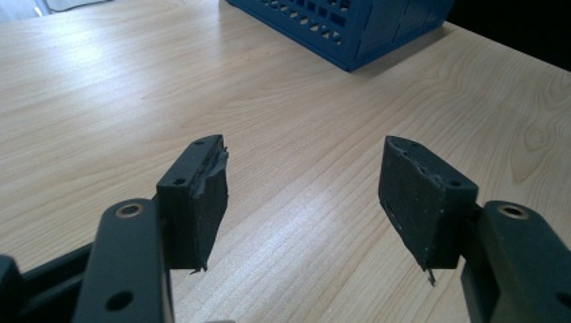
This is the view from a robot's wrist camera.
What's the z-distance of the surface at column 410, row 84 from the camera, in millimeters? I'd estimate 340 millimeters.
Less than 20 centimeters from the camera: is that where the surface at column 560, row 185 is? No.
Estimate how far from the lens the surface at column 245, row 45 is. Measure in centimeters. Estimated at 35.7 centimeters.
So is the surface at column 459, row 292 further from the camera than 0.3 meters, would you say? No.
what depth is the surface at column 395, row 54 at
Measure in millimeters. 383 millimeters from the camera.
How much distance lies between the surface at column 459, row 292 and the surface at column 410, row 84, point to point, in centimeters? Close to 23.6 centimeters.
